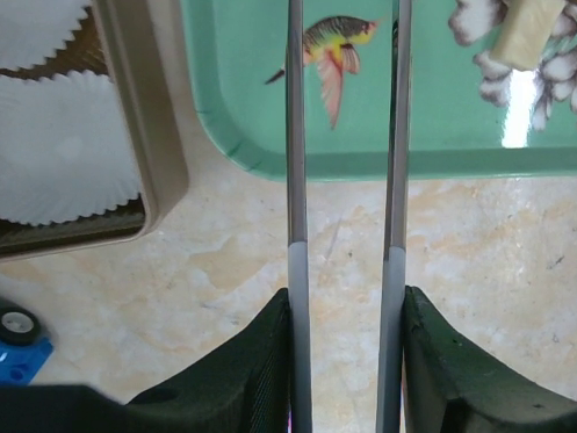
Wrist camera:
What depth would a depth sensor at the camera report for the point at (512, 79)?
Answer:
About 9.5 in.
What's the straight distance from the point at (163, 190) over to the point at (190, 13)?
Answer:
About 3.1 in.
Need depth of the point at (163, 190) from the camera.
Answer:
About 9.1 in.
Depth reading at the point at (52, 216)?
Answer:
About 9.8 in.
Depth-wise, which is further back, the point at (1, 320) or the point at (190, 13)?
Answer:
The point at (1, 320).
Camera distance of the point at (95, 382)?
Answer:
About 12.4 in.
